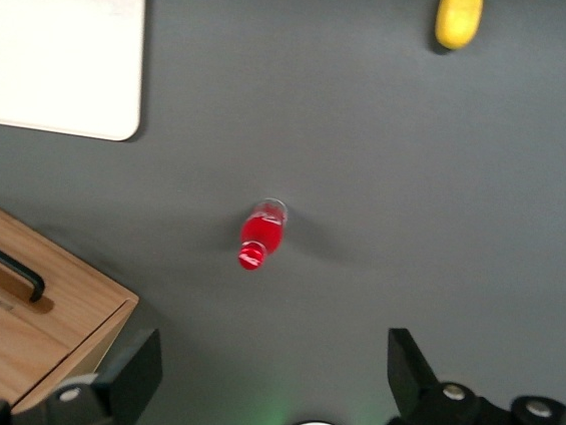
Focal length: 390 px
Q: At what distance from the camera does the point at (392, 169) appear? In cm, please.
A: 58
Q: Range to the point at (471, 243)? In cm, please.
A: 60
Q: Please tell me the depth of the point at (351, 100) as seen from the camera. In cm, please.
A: 56
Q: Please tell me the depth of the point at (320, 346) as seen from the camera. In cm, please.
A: 67
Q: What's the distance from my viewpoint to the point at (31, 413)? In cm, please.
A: 10
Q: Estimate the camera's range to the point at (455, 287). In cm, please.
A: 62
